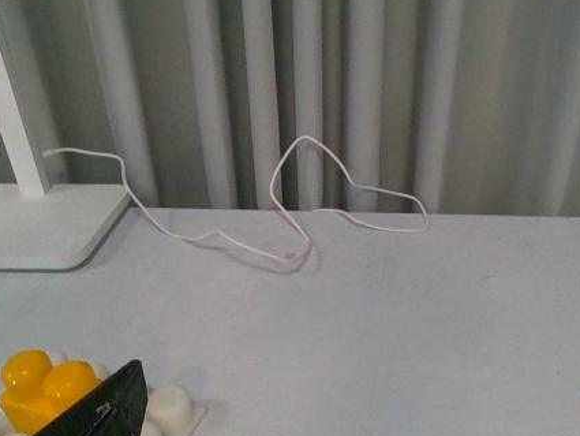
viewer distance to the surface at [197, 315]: 44.3cm
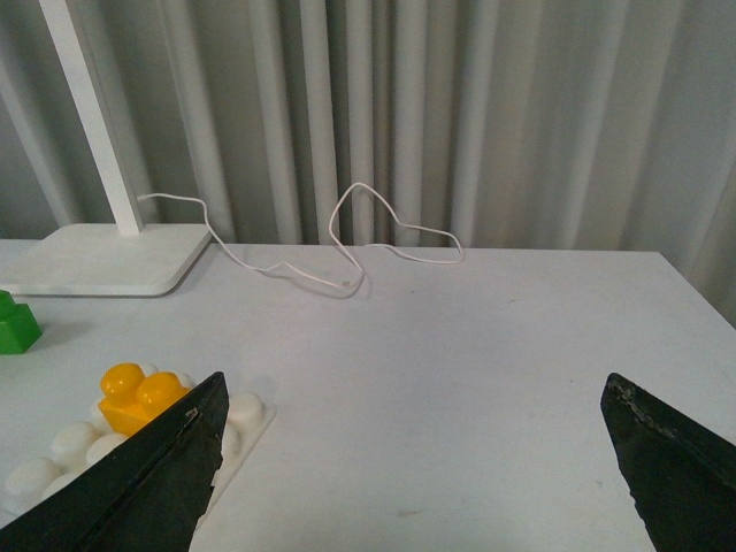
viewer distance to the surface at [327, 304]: 48.3cm
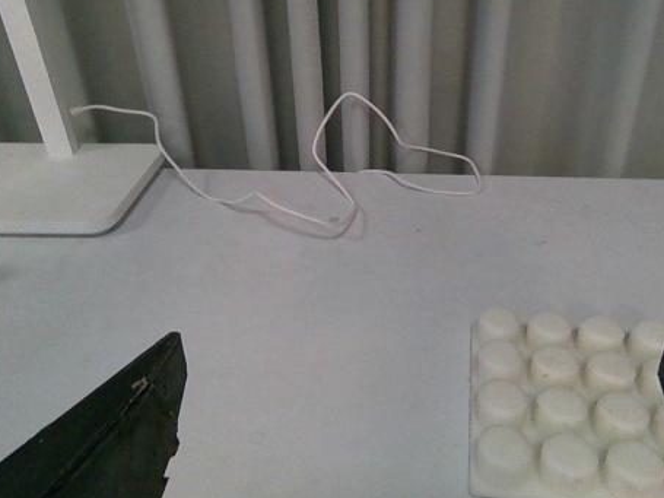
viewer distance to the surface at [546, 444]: 30.4cm
